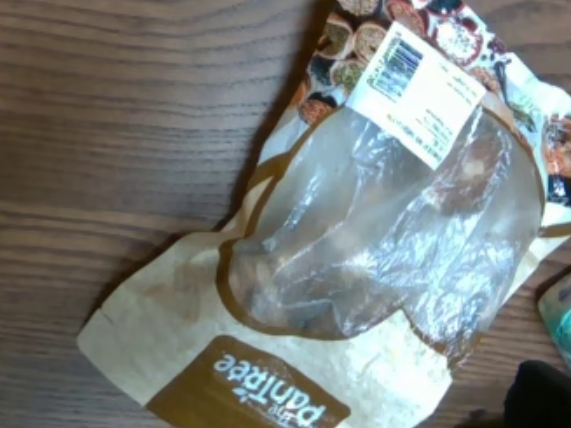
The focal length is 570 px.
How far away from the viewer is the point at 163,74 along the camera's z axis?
9.81 inches

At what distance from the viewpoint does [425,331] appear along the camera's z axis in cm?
23.4

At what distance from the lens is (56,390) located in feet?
0.850

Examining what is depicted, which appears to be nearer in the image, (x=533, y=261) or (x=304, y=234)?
(x=304, y=234)

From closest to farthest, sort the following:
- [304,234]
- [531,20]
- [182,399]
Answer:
[304,234] → [182,399] → [531,20]

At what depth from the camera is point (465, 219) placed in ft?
0.776

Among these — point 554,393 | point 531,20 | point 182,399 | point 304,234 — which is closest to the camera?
point 554,393

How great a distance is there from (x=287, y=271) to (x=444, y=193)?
0.070 m

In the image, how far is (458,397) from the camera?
11.78 inches

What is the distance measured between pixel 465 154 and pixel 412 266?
0.050 metres

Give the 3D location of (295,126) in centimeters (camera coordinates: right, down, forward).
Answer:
(0.4, -3.5, 22.7)

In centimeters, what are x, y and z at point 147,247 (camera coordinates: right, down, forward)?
(-6.4, 1.5, 25.8)

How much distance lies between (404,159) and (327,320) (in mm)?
70

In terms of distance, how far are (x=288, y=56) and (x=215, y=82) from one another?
3.6cm

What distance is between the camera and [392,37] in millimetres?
222

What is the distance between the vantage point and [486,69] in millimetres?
236

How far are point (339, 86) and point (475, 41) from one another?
61 millimetres

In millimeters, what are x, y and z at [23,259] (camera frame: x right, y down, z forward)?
(-119, 21, 248)

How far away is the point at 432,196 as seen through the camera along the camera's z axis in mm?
231

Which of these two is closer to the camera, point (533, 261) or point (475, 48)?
point (475, 48)

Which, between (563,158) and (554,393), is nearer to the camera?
(554,393)

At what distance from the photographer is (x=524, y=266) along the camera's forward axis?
25.5cm

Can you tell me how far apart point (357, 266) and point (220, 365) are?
0.069 m
